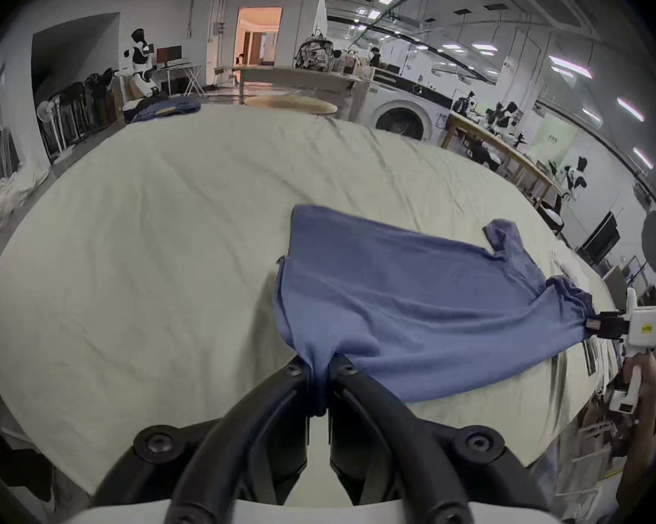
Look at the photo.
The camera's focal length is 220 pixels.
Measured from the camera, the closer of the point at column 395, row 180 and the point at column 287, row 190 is the point at column 287, row 190.
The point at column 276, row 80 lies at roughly 107.8cm from the camera.
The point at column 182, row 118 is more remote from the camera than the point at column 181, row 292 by 31.7cm.
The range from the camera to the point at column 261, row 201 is 32.4cm.
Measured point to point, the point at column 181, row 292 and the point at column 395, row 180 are 48.6cm apart.
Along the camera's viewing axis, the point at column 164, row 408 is 13.2cm out.
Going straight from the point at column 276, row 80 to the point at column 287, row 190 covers 133.0cm.
